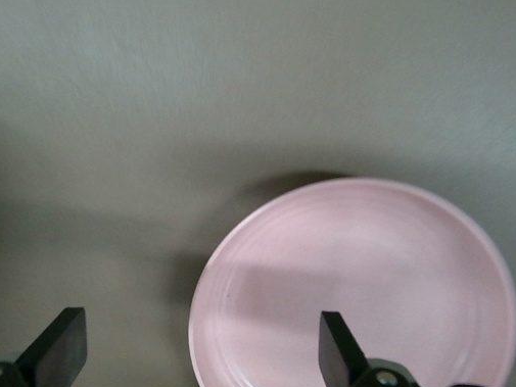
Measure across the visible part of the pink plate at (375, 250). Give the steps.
Physical size ≈ 20.6 cm
Edges: (189, 322), (507, 269)
Size in pixels = √((507 − 189)² + (322 − 269)²) = 322 px
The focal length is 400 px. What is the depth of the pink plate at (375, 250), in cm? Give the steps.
Depth = focal length × physical size / size in pixels = 400 × 20.6 / 322 = 25.6 cm
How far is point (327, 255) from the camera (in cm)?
25.7
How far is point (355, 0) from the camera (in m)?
0.230
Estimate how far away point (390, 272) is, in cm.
25.8
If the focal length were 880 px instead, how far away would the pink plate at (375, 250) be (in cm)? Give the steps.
Depth = focal length × physical size / size in pixels = 880 × 20.6 / 322 = 56.3 cm
